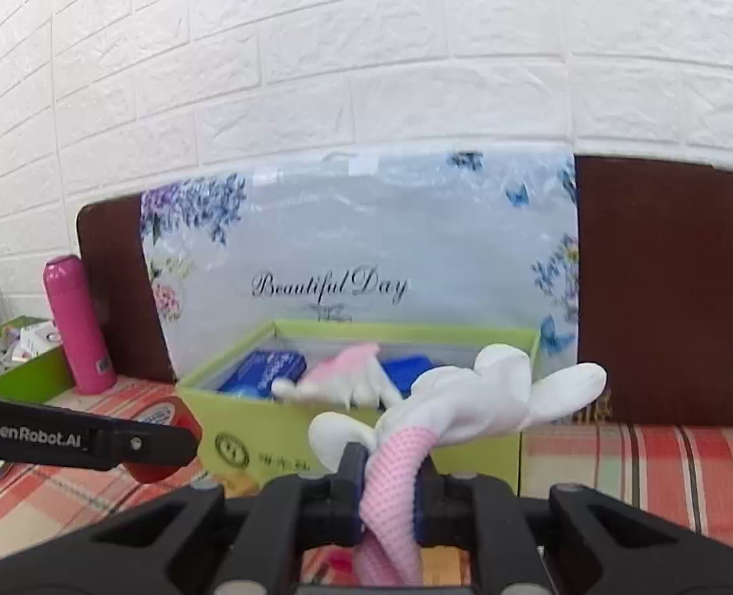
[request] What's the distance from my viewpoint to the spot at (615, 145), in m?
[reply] The spot at (615, 145) sits about 0.368m away.
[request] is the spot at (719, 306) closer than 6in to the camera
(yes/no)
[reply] no
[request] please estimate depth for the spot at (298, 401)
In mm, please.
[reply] Close to 329mm.
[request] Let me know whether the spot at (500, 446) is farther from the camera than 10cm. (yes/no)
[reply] yes
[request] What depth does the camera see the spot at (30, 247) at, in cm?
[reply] Roughly 71.1cm.
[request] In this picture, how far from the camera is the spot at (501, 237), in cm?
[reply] Roughly 40.5cm.
